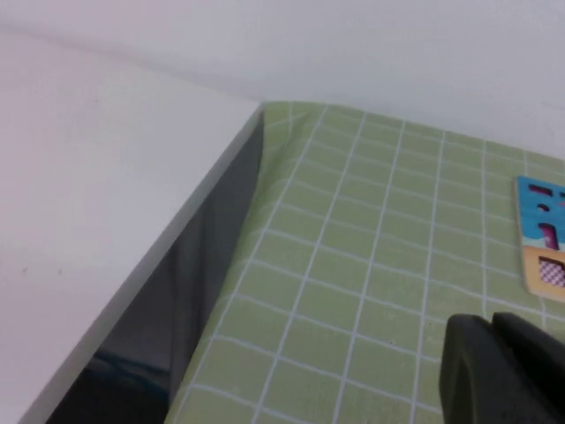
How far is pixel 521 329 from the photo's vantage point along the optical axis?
104mm

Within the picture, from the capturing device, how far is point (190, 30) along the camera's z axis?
27.76 inches

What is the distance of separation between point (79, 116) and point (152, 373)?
58.1 centimetres

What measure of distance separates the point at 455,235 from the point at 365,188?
0.101m

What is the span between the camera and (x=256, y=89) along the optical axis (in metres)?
0.727

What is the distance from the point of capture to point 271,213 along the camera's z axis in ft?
1.642

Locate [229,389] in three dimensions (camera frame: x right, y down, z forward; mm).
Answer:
(-36, 112, 349)

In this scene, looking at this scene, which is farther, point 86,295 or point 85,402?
point 85,402

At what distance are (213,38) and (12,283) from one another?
1.389 ft

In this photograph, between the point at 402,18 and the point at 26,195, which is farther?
the point at 402,18

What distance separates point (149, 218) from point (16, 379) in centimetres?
18.3

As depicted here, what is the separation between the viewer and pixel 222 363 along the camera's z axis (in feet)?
1.194

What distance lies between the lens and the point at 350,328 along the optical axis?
1.326ft

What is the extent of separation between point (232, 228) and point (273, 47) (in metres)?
0.264

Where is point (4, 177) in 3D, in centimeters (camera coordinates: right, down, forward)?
(-26.1, -3.6, 50.5)

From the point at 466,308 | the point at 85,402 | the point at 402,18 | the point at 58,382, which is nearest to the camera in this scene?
the point at 58,382

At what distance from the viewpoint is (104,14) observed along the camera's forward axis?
72.6cm

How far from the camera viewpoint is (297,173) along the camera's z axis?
0.558 metres

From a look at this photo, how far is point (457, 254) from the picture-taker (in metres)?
0.490

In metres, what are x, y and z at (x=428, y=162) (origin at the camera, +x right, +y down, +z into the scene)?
(0.163, -0.061, 0.610)

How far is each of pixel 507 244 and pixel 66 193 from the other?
41.5cm

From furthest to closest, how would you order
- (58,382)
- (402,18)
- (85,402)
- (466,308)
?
(85,402) > (402,18) > (466,308) > (58,382)

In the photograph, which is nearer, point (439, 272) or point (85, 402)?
point (439, 272)
